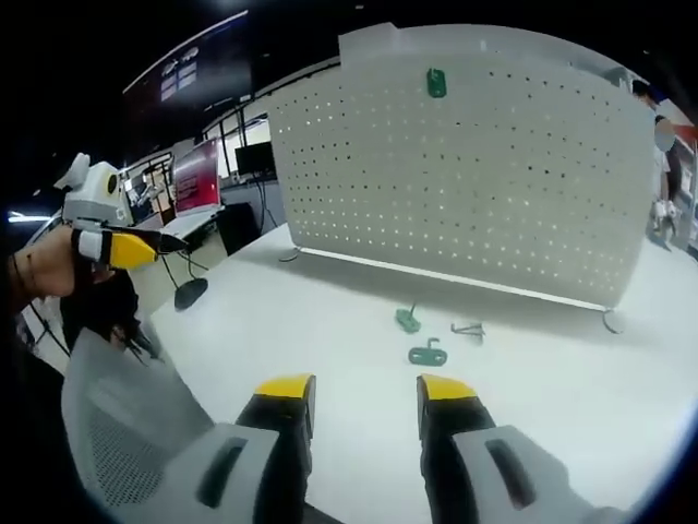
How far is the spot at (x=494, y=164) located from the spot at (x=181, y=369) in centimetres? 55 centimetres
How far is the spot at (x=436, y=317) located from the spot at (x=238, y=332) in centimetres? 31 centimetres
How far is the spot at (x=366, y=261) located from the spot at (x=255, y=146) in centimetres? 278 centimetres
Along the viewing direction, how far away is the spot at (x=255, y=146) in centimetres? 237 centimetres
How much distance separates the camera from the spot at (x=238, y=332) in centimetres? 32 centimetres
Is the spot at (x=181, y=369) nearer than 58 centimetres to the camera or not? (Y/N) Y
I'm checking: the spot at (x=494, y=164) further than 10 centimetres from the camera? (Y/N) Y
